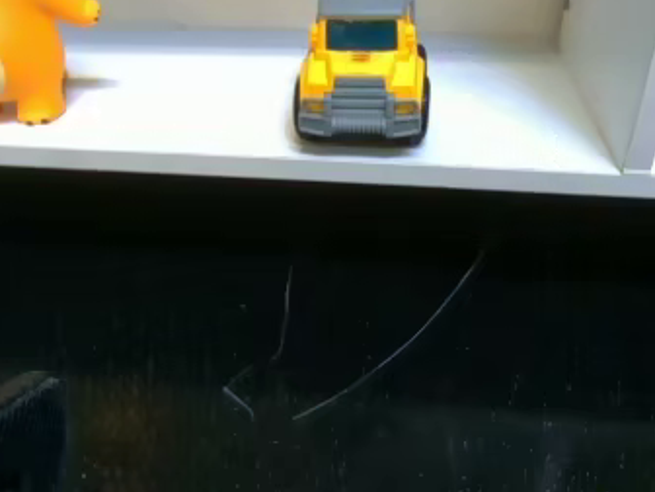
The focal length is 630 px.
The spot at pixel (431, 270) further away than the spot at pixel (211, 485)? yep
Looking at this photo, what's the depth of the spot at pixel (125, 211)? 43.3 cm
Which one's nearer, the spot at pixel (404, 10) or the spot at pixel (398, 196)? the spot at pixel (404, 10)
I want to know how far the spot at pixel (577, 67) is from the camera. 36.1 cm
If I'm looking through this camera, how far away is the spot at pixel (57, 176)? 47.3 cm
From the spot at pixel (398, 196), how far is the spot at pixel (431, 270)? 8.2 cm
